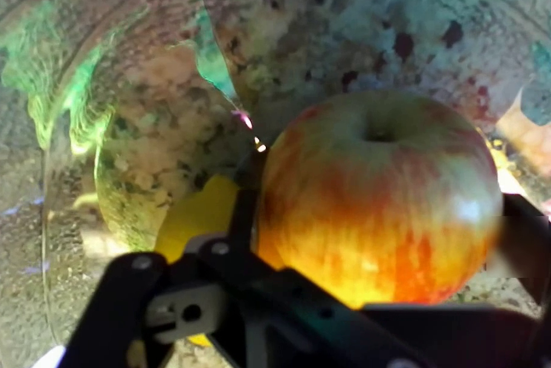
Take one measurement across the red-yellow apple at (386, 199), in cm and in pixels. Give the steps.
Real span ≈ 7.7 cm
Opposite edges: (261, 182), (500, 216)
Span in pixels = √((500 − 261)² + (216 − 182)²) = 241 px
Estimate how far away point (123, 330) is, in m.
0.086
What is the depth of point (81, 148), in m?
0.183
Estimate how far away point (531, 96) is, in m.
0.193
